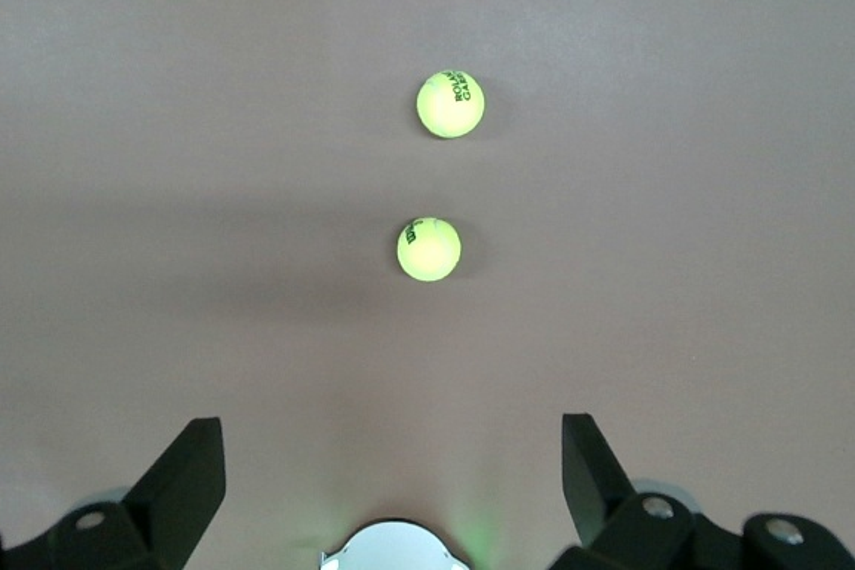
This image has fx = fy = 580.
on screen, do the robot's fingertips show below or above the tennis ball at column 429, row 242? Below
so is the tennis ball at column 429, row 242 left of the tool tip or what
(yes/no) No
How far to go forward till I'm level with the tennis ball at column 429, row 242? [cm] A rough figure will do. 42 cm
